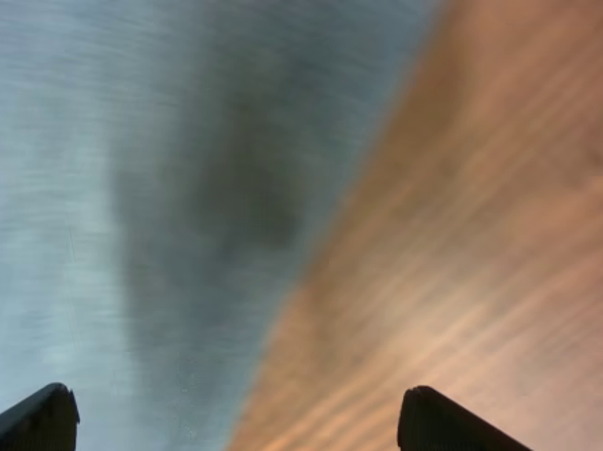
For pointing at the grey cloth at [83, 157], the required shift in the wrist image is up.
The grey cloth at [83, 157] sits 14.1 centimeters from the camera.
The arm's lateral step to align the jaws with the grey cloth at [83, 157] is 4.9 centimeters to the left.
